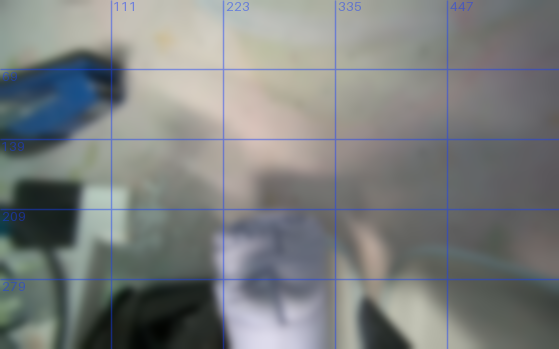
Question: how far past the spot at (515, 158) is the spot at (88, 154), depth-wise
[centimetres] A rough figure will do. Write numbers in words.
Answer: ten centimetres

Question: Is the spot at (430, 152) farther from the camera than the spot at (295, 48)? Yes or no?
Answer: no

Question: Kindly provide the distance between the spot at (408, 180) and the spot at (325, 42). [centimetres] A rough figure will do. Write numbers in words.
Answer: twelve centimetres

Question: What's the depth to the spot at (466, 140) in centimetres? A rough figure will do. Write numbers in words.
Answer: fourteen centimetres

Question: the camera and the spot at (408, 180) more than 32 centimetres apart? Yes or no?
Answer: no

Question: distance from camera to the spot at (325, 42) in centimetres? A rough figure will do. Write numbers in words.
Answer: seventeen centimetres

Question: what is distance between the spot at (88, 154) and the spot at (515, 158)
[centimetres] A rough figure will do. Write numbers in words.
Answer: thirty-seven centimetres

